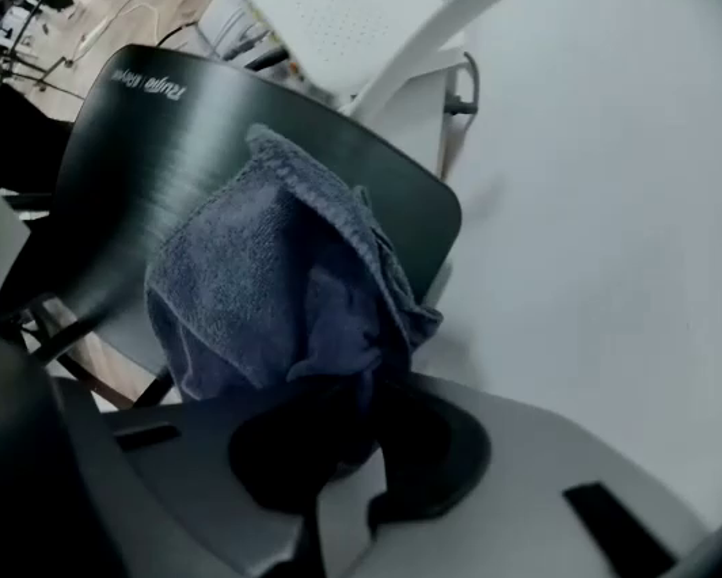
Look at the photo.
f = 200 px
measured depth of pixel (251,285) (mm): 78
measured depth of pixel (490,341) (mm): 112
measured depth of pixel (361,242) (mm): 82
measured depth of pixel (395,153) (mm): 80
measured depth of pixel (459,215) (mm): 94
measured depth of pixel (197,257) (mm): 69
